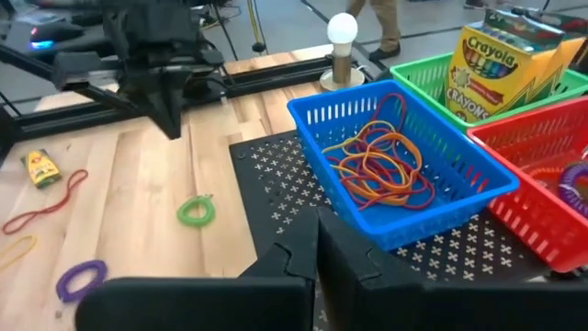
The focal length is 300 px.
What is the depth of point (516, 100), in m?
0.255
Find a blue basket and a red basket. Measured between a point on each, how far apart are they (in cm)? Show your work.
Blue basket: pixel (470, 178), depth ~ 21.9 cm
Red basket: pixel (536, 141), depth ~ 25.8 cm
Gap across the image ~ 8.8 cm
Depth gap = 25.8 - 21.9 = 3.9 cm
Distance = sqrt(gap across the image**2 + depth gap**2) = sqrt(8.8**2 + 3.9**2) = 9.6 cm
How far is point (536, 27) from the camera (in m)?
0.233
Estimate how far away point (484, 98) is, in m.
0.273
